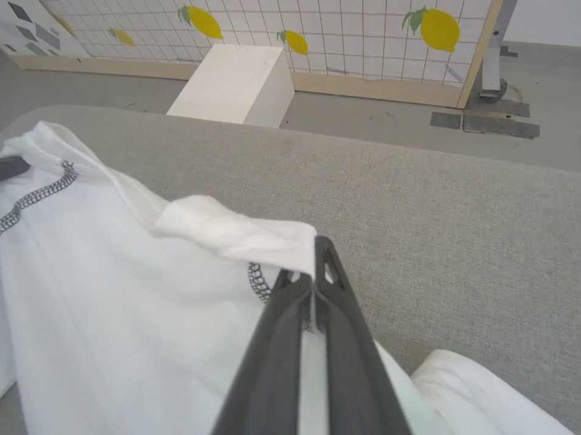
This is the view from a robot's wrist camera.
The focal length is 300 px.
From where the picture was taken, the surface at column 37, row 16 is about 98.0 centimeters away.
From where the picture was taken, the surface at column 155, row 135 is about 39.1 centimeters away.
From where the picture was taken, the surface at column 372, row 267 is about 24.5 centimeters away.
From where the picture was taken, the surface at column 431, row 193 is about 27.4 centimeters away.
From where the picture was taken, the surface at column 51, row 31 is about 103.6 centimeters away.
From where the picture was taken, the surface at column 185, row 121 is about 40.2 centimeters away.
